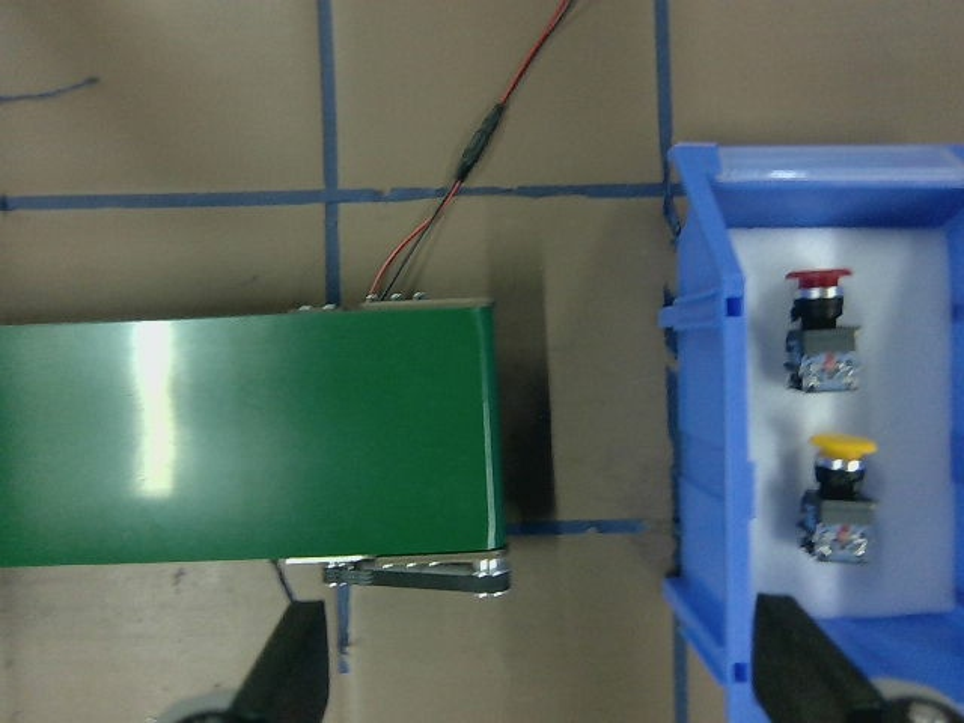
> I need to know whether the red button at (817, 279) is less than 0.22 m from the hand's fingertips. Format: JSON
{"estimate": false}
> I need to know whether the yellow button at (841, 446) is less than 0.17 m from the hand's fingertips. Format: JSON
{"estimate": false}
